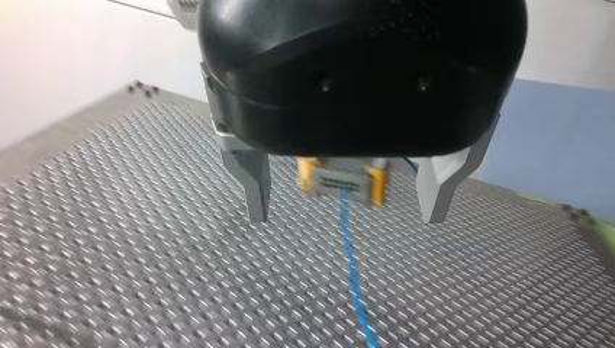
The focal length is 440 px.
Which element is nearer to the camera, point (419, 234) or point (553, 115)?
point (419, 234)

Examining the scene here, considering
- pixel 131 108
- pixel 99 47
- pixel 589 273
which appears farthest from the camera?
pixel 99 47

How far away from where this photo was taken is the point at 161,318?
36.3 cm

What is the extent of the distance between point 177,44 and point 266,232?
90.3 centimetres

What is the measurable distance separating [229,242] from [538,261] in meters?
0.411

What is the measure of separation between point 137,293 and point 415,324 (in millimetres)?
259

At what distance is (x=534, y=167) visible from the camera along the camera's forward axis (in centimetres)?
105.9

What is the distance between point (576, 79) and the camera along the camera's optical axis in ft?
3.512

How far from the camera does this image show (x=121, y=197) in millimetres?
492

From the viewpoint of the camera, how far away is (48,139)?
56.0 centimetres

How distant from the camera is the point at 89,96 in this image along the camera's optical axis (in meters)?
1.359

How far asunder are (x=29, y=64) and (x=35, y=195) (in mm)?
1119

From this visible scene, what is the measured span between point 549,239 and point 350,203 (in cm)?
30.7

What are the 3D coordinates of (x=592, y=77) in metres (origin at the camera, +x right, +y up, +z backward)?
(0.676, 0.255, -1.062)

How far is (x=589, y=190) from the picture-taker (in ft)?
3.236

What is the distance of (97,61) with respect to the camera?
129.7cm

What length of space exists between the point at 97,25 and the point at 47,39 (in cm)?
18.6

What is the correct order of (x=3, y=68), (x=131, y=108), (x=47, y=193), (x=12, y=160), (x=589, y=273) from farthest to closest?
(x=3, y=68)
(x=131, y=108)
(x=589, y=273)
(x=12, y=160)
(x=47, y=193)

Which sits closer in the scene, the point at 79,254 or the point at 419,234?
the point at 79,254

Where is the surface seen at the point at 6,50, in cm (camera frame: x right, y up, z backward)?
(-92.6, 40.6, -133.8)

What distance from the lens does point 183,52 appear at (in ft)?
4.053

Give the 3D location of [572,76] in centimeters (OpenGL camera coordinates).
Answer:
(63.1, 26.0, -107.0)

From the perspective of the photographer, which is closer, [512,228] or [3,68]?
[512,228]
